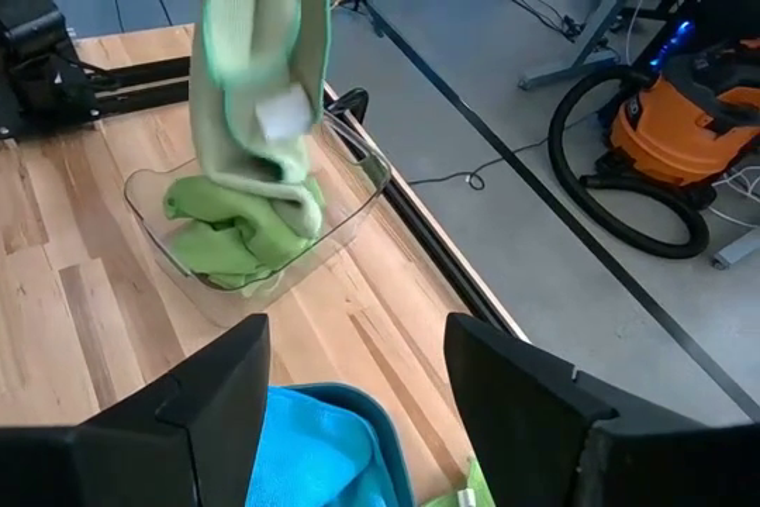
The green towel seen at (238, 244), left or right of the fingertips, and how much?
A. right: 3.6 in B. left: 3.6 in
B.
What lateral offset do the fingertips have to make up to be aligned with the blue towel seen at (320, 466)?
Left: 0.5 in.
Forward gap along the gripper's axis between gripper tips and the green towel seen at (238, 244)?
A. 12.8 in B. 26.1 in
A.
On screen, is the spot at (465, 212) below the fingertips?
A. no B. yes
A.
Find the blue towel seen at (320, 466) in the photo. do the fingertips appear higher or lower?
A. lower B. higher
B.
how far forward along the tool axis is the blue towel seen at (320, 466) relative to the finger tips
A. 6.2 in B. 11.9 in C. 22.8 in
A.
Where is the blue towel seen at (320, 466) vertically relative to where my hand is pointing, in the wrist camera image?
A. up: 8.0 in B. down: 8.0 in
B.
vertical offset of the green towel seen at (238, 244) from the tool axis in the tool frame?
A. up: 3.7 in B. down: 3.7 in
B.
